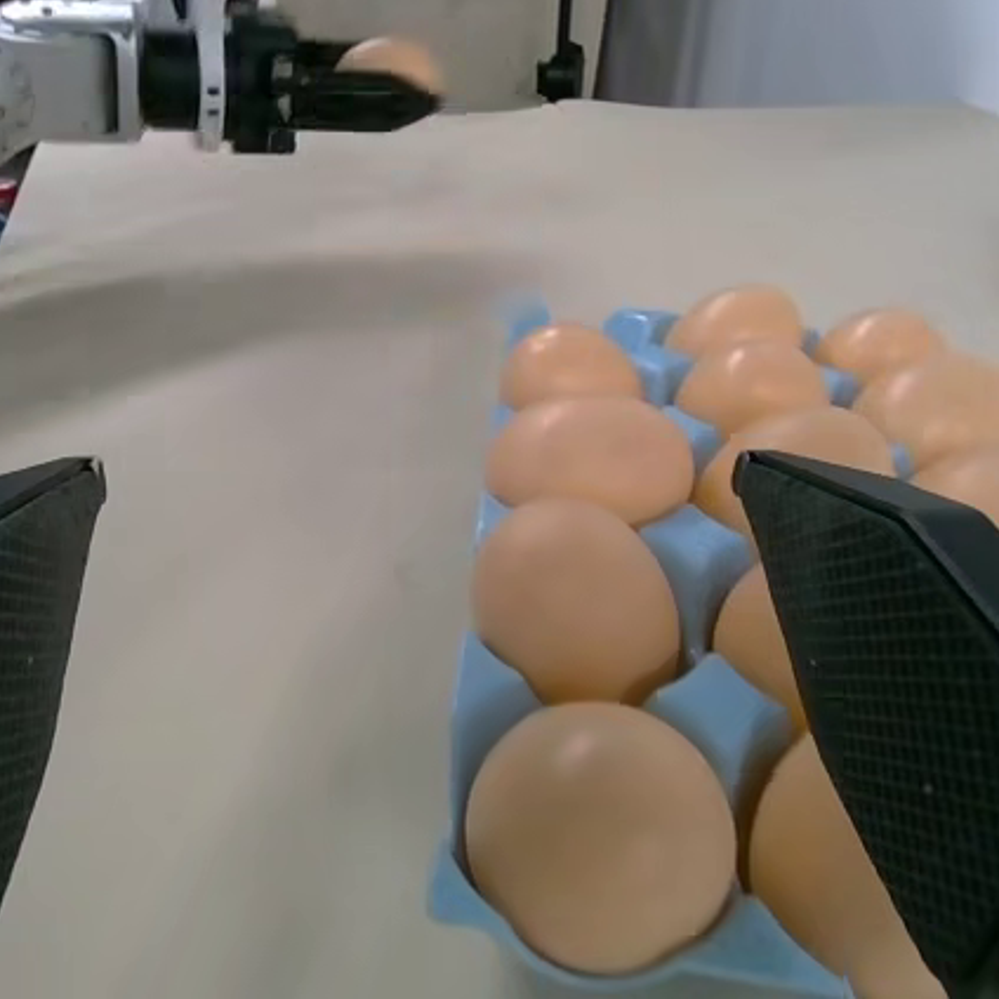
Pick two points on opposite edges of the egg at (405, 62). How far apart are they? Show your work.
Physical size ≈ 4.1 cm
Edge pixels: (352, 48), (440, 72)
Size in pixels = √((440 − 352)² + (72 − 48)²) = 91 px
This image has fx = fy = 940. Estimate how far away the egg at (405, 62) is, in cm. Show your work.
Depth = focal length × physical size ÷ size in pixels = 940 × 4.1 ÷ 91 = 42.4 cm
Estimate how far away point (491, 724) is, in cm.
16.9
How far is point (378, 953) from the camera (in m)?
0.16
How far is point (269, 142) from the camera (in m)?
0.41
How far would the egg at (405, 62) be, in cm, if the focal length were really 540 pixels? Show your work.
Depth = focal length × physical size ÷ size in pixels = 540 × 4.1 ÷ 91 = 24.3 cm
